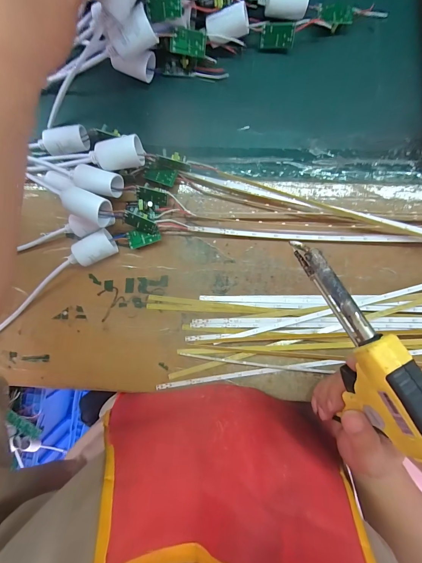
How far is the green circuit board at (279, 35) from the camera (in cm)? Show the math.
Edge pixels: (260, 37), (294, 37)
Physical size ≈ 3.9 cm
Size in the image = 294 - 260 = 34 px
Focal length ≈ 270 px
Depth = focal length * physical size / size in the image = 270 * 3.9 / 34 = 31.0 cm
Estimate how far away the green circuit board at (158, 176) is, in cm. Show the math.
Edge pixels: (144, 173), (176, 180)
Physical size ≈ 3.8 cm
Size in the image = sqrt((176 - 144)^2 + (180 - 173)^2) = 33 px
Depth = focal length * physical size / size in the image = 270 * 3.8 / 33 = 31.1 cm
